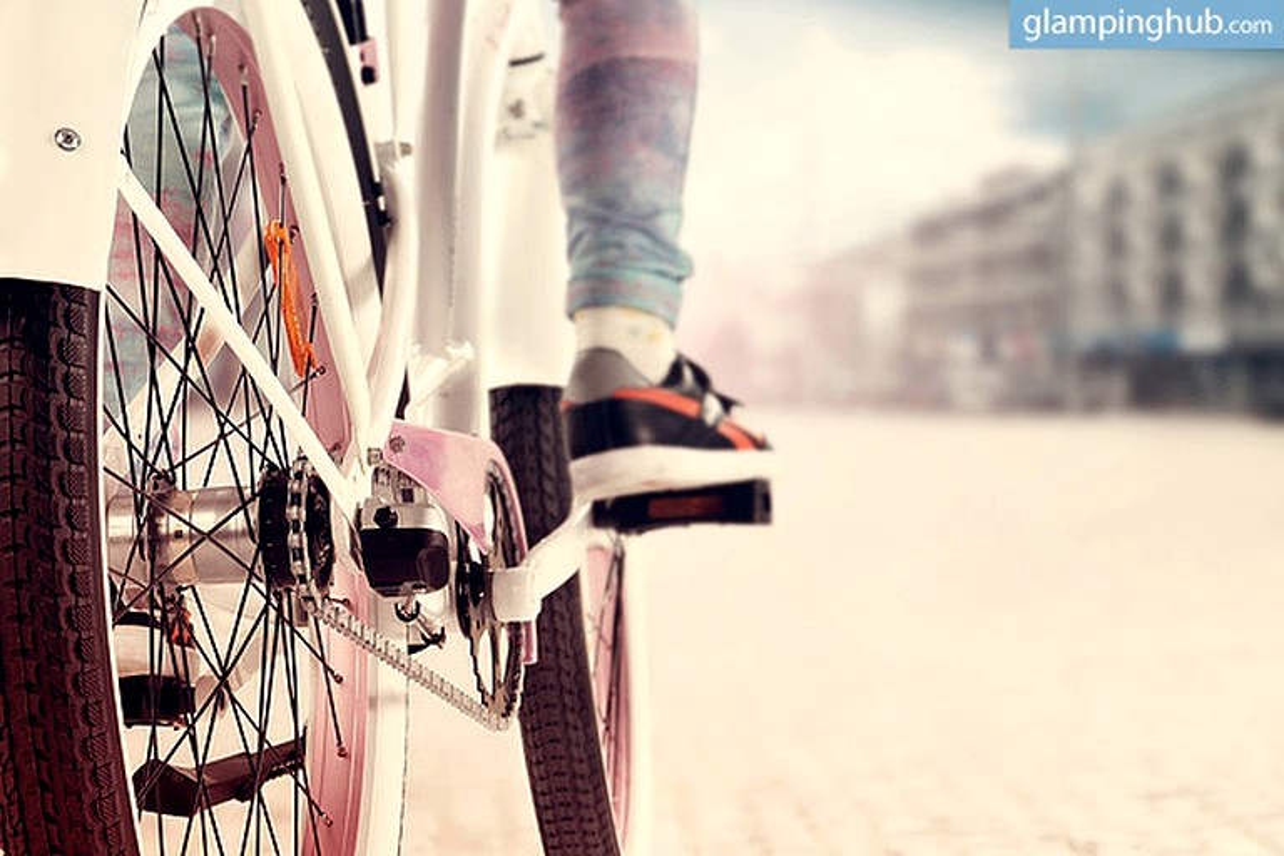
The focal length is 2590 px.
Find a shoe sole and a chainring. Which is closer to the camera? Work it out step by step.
Shoe sole: pixel (664, 470), depth ≈ 165.1 cm
Chainring: pixel (480, 606), depth ≈ 146.4 cm
Comparison: 146.4 < 165.1
Closer: chainring
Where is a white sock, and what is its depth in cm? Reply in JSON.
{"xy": [629, 338], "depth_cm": 170.5}
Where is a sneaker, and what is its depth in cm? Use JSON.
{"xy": [654, 430], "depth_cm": 165.9}
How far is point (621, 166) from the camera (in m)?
1.701
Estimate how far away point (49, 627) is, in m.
1.091
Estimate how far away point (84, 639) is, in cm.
109.7
